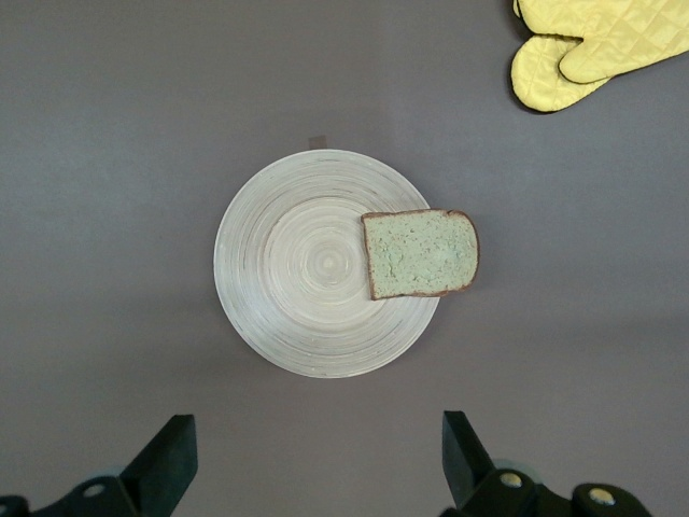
Operator: To pick up the bread, how wide is it across (mm)?
Robot: 140
Operator: What is the distance between the camera and the plate (mm)?
Robot: 574
